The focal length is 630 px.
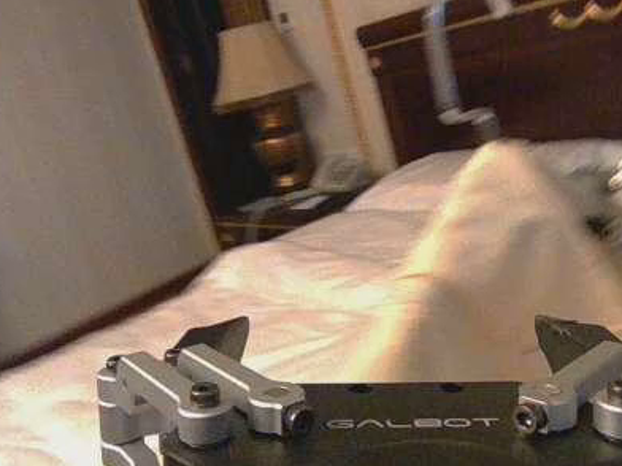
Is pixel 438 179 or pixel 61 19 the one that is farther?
pixel 61 19

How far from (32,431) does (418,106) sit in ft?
5.439

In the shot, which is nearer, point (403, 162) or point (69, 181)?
point (403, 162)

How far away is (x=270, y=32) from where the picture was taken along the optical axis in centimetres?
258.5

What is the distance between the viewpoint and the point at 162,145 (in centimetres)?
384.9

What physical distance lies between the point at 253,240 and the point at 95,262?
151.1 centimetres

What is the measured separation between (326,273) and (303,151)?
4.686ft

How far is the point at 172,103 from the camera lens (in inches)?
149.20

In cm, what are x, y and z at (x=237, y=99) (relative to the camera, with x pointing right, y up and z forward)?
(-30.2, 55.5, 257.3)

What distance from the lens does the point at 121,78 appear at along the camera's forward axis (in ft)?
12.051

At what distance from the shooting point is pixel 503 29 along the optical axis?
75.48 inches

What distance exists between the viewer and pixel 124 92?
3.684 m

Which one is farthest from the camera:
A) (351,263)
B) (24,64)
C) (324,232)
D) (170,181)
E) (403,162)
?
(170,181)

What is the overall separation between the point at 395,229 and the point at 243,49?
1.291 metres

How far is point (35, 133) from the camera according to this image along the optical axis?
3.397 meters

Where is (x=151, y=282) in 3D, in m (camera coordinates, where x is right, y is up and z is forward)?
(-0.946, -0.291, 3.852)

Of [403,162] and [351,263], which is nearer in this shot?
[351,263]

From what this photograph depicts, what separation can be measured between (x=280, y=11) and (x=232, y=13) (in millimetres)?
338

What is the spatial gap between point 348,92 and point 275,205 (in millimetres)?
578

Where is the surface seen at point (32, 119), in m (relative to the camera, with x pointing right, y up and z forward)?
(-1.472, 0.607, 3.388)

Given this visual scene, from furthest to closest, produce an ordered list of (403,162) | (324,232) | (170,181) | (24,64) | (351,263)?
(170,181) > (24,64) > (403,162) > (324,232) > (351,263)

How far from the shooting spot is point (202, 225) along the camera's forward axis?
4.043 m

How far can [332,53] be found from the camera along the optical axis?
2621mm
